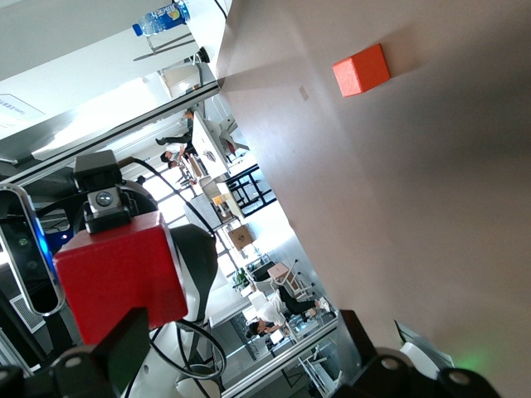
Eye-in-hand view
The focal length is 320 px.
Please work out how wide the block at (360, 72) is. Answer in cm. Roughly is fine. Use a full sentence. The block at (360, 72) is approximately 7 centimeters in width.
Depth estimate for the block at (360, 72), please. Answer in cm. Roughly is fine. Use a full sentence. From the viewpoint of this photo, the block at (360, 72) is 41 centimeters away.
